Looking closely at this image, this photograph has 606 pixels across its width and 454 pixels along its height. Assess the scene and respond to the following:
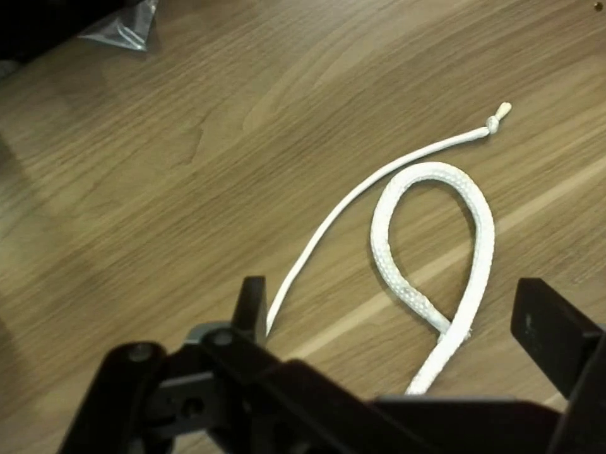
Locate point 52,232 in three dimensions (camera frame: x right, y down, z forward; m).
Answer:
(-0.185, 0.004, 0.343)

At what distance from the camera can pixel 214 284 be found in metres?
0.360

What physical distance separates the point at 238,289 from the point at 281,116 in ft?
0.452

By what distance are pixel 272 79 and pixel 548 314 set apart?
0.874ft

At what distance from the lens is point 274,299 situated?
0.367 metres

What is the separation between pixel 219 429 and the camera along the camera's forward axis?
0.114 metres

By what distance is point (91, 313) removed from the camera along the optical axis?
1.155ft

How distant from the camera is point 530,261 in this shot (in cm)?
38.8

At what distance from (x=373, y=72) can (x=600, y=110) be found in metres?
0.191

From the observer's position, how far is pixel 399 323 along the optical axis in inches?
15.07

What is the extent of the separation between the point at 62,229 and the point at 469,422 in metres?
0.332

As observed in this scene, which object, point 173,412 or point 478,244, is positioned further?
point 478,244

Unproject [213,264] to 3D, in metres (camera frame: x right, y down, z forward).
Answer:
(-0.070, 0.029, 0.358)

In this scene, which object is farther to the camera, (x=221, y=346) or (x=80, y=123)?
(x=80, y=123)

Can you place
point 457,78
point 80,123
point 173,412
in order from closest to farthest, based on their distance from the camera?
point 173,412 → point 80,123 → point 457,78

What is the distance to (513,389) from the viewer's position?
401 mm

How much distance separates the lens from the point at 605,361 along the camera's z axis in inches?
3.91

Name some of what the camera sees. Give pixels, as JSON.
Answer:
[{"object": "thin cord", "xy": [346, 201]}]
